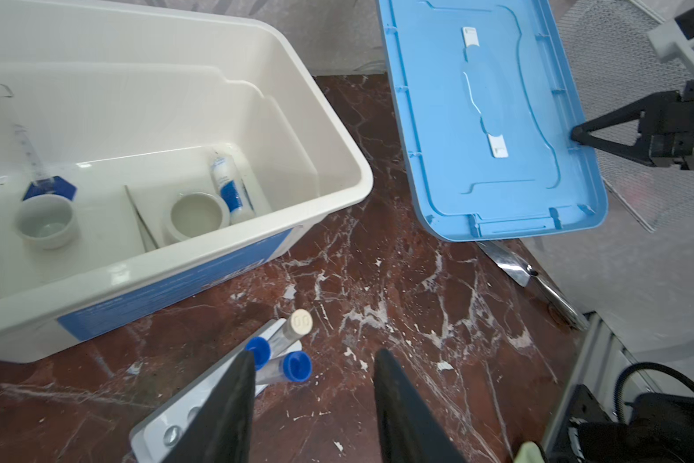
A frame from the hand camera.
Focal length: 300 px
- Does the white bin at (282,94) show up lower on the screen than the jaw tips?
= no
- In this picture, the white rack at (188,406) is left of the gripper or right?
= left
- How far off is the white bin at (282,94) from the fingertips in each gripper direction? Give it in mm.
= left by 35, then up by 32, then forward by 309
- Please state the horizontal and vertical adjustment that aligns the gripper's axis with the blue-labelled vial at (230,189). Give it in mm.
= left by 104, then down by 72
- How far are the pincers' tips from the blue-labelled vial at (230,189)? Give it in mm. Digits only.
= 310
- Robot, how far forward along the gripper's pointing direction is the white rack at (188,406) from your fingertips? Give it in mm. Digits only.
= 83
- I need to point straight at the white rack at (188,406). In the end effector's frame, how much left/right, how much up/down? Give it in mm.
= left by 102, then down by 160
